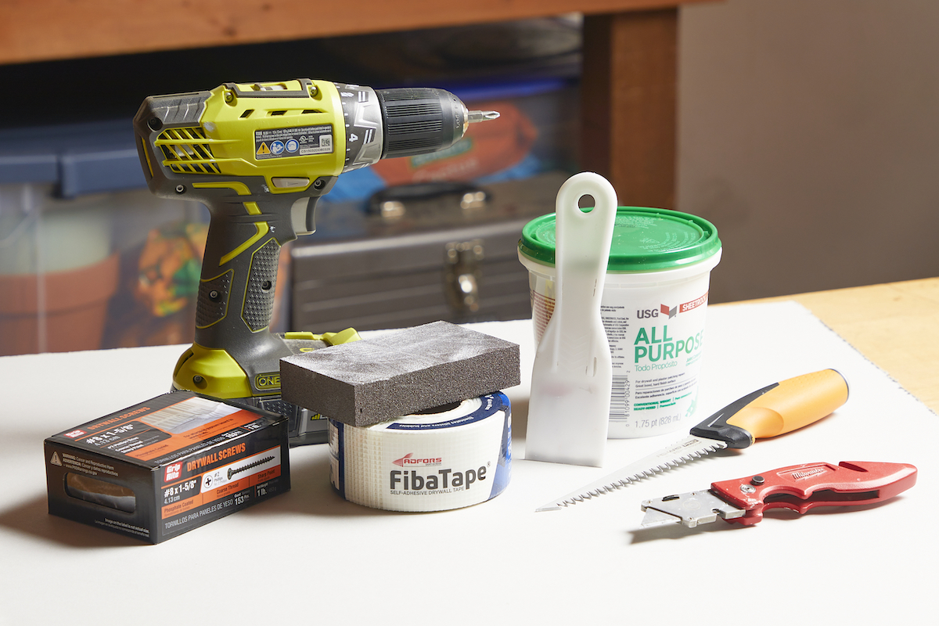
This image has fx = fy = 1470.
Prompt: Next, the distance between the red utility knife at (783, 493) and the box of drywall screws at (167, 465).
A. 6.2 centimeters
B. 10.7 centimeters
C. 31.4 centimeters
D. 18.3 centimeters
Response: C

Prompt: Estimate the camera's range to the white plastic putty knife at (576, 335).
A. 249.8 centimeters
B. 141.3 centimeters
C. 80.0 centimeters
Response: C

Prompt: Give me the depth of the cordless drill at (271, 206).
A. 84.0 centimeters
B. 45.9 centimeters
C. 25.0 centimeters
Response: A

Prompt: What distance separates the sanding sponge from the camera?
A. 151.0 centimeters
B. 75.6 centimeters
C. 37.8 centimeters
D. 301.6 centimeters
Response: B

